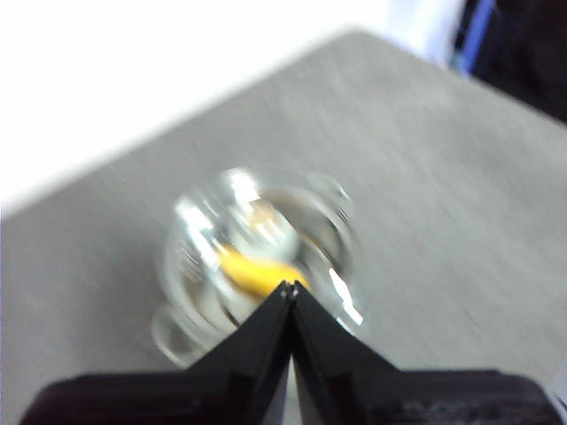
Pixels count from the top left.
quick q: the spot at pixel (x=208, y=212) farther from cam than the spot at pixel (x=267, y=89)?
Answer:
No
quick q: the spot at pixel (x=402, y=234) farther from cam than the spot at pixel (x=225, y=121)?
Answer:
No
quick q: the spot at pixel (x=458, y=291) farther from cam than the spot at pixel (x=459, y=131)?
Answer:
No
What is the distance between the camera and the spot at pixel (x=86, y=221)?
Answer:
691mm
